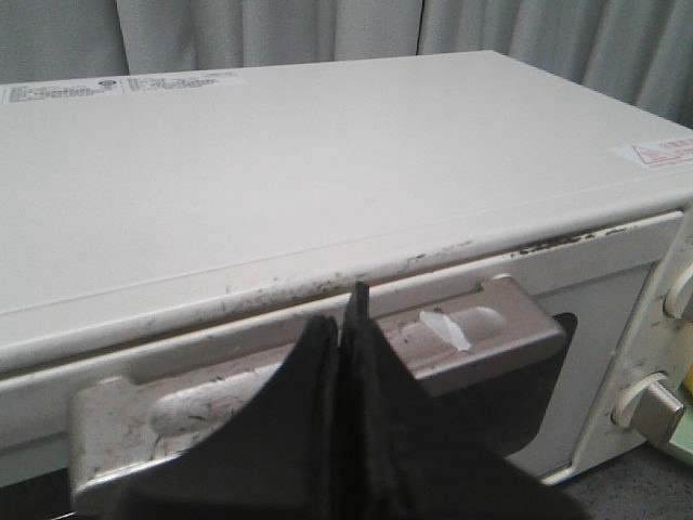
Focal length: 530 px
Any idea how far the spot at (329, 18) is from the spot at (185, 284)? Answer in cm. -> About 40.3 centimeters
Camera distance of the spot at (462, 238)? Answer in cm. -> About 17.0 centimeters
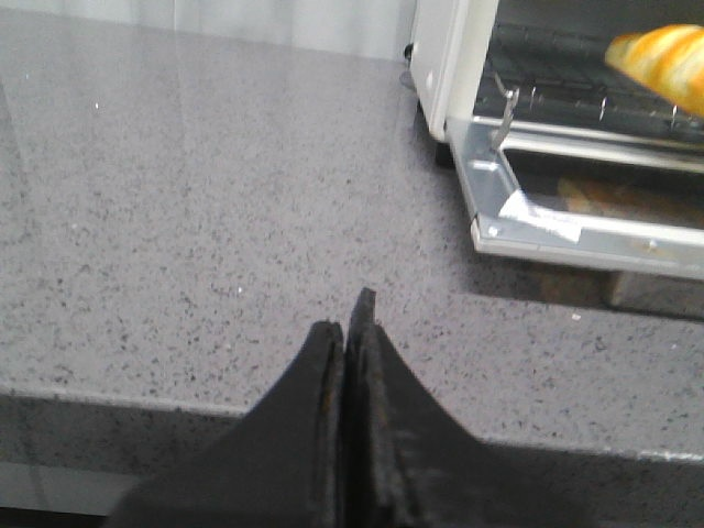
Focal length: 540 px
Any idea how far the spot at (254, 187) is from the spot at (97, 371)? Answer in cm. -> About 16.8 centimeters
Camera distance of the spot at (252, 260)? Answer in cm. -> About 26.7 centimeters
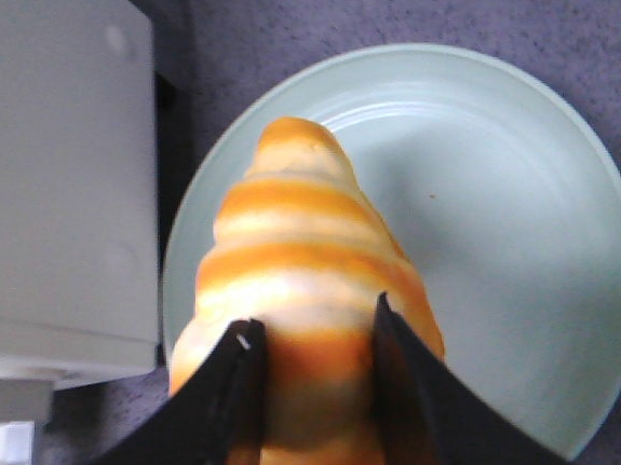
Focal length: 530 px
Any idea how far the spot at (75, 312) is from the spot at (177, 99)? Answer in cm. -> About 16.7 centimeters
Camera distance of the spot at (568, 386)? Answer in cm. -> About 18.0 centimeters
